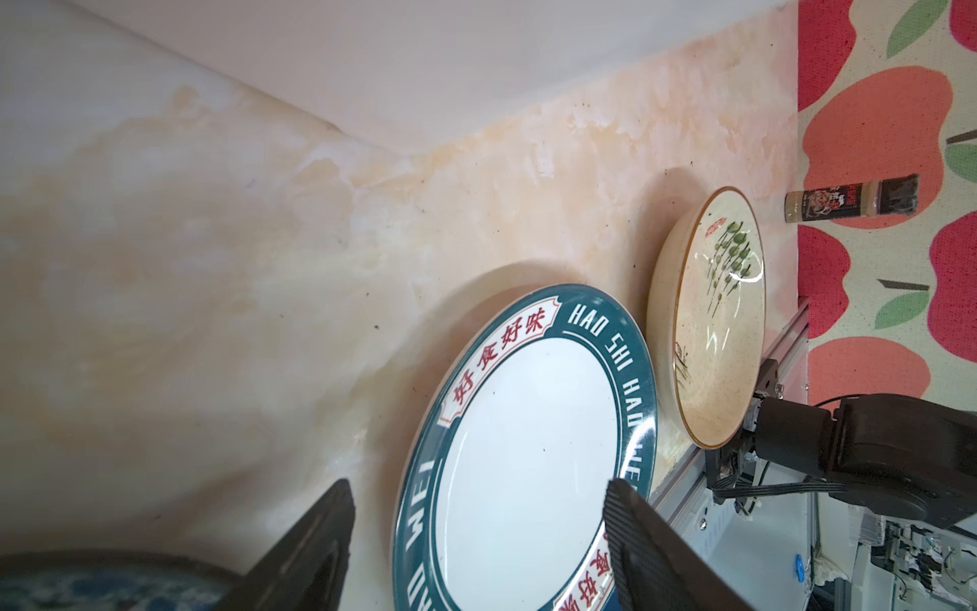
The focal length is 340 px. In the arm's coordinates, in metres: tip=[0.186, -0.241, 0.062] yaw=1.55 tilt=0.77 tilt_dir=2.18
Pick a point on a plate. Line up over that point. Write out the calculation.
Plate: pixel (707, 298)
Where the gripper would land: (423, 446)
Error right in the picture ~ 0.263 m
Error up in the picture ~ 0.042 m
Picture right, in the arm's axes = (cos(yaw), sin(yaw)) = (cos(1.55), sin(1.55)) = (0.021, 1.000)
Picture up, in the arm's axes = (-sin(yaw), cos(yaw)) = (-1.000, 0.021)
Move = error right * picture right + error up * picture up = 0.263 * (0.021, 1.000) + 0.042 * (-1.000, 0.021) = (-0.036, 0.264) m
New position = tip + move = (0.186, -0.241) + (-0.036, 0.264) = (0.150, 0.023) m
Distance to move = sqrt((-0.036)**2 + 0.264**2) = 0.266 m
Lined up before the move (within 0.02 m)? 0.266 >= 0.02, so no
